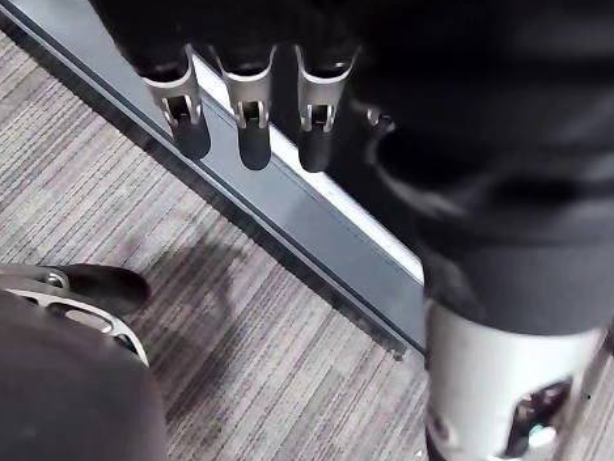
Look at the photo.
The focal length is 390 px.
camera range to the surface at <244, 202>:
45.7 centimetres
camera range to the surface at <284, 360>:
57.5 centimetres
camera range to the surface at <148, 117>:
43.9 centimetres
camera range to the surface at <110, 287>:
49.6 centimetres
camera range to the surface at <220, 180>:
45.2 centimetres
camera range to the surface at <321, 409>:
58.0 centimetres
